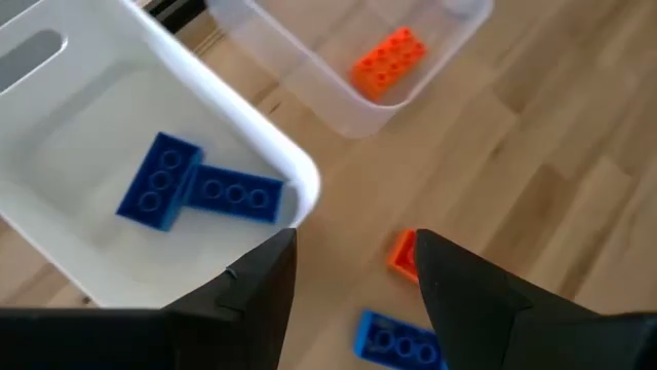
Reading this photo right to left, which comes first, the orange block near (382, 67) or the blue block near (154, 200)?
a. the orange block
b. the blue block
a
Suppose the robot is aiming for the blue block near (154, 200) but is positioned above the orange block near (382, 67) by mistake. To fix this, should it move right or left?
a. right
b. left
b
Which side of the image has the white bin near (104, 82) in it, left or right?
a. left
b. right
a
